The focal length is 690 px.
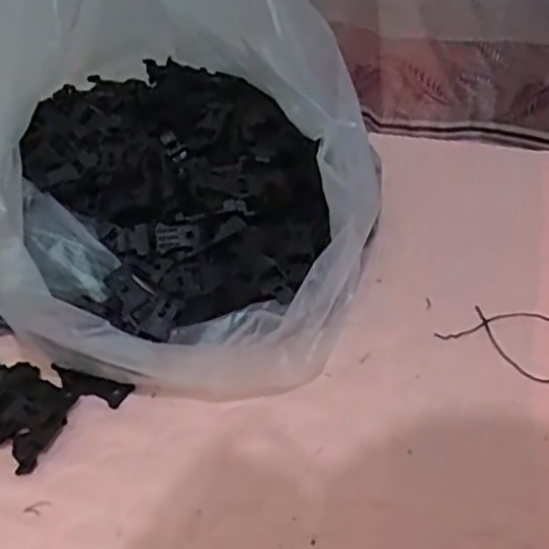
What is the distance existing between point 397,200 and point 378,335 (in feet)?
0.481

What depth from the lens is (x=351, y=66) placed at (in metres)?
1.145

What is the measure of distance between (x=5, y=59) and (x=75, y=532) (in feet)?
0.912

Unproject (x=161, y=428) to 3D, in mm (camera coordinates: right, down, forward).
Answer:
(-68, 93, 424)

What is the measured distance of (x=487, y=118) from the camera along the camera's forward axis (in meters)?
1.144

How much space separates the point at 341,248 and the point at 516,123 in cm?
81.1

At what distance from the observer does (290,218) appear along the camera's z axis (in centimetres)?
49.9

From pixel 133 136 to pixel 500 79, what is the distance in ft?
2.427

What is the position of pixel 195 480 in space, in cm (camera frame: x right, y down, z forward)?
(-4.3, 11.4, 39.1)

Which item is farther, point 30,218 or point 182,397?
point 30,218

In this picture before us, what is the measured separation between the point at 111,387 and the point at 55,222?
0.124 m

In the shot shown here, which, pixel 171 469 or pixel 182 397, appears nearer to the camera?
pixel 171 469

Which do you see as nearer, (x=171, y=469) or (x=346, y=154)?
(x=171, y=469)

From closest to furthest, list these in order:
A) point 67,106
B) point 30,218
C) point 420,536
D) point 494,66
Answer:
1. point 420,536
2. point 30,218
3. point 67,106
4. point 494,66

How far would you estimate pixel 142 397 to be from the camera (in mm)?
448

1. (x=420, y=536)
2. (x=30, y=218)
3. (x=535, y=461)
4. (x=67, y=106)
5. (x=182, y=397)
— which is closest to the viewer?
(x=420, y=536)

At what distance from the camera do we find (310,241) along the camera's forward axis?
1.604 ft

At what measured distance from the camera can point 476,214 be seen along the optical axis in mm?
574

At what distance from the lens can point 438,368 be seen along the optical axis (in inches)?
17.79

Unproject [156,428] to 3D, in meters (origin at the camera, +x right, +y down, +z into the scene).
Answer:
(-0.071, 0.093, 0.425)

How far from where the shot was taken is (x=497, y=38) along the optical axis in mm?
1056

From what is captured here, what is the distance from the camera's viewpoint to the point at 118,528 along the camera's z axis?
374mm

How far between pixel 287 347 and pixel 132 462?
0.110m
